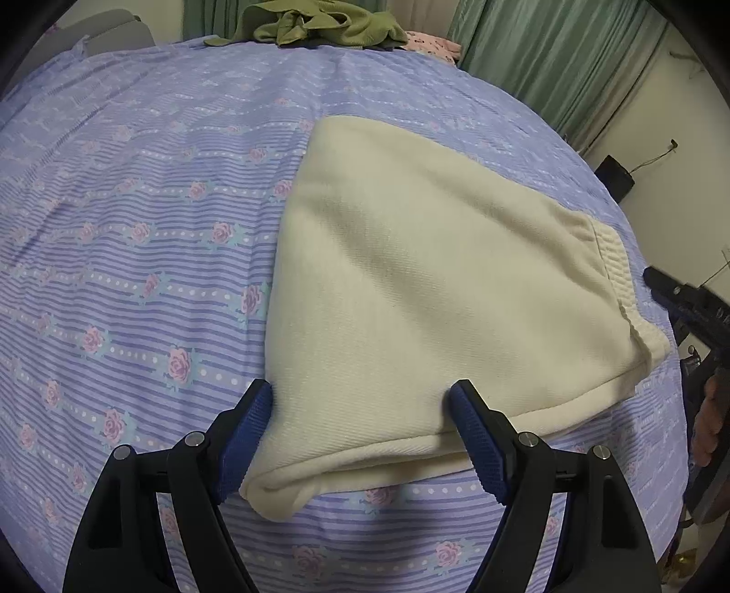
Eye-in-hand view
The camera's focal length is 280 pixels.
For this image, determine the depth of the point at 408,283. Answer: 135 millimeters.
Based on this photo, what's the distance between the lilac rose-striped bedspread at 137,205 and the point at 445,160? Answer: 262 millimeters.
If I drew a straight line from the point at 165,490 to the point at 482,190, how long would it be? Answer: 236 millimeters.
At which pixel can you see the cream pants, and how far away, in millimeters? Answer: 429,292, 135 millimeters
